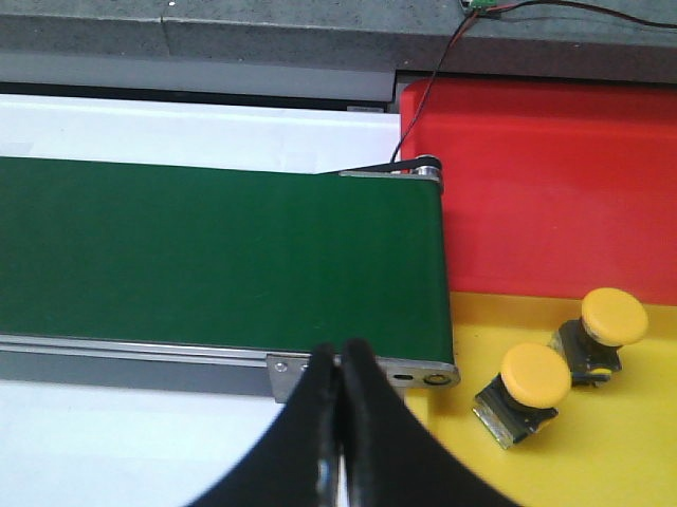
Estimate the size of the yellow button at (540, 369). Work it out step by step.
Real span ≈ 3.7 cm
Endpoints: (513, 397), (557, 353)
Span in pixels = √((557 − 513)² + (397 − 353)²) = 62 px
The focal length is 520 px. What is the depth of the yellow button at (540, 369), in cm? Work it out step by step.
Distance from the camera = focal length × real span / span in pixels = 520 × 3.7 / 62 = 31.0 cm
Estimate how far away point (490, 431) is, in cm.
34.4
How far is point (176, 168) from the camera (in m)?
0.402
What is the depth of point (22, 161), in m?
0.407
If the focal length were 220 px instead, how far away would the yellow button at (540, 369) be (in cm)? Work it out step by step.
Distance from the camera = focal length × real span / span in pixels = 220 × 3.7 / 62 = 13.1 cm
